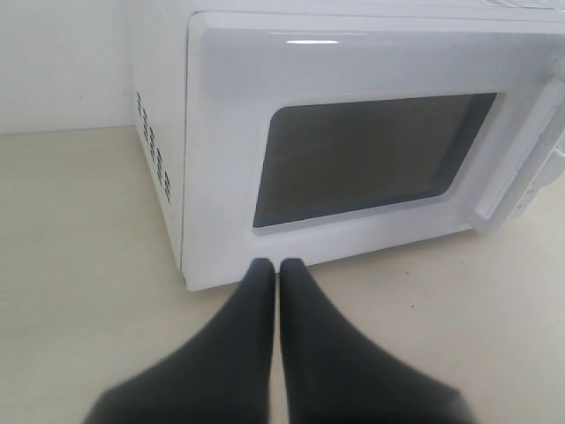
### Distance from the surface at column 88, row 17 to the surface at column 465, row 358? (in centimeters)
53.0 centimeters

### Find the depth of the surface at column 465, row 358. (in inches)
15.8 inches

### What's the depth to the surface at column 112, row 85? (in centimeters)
56.2 centimeters

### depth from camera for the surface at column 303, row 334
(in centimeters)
7.5 centimeters

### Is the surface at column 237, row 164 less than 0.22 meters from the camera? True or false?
false

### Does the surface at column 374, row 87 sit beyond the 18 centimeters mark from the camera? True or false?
true

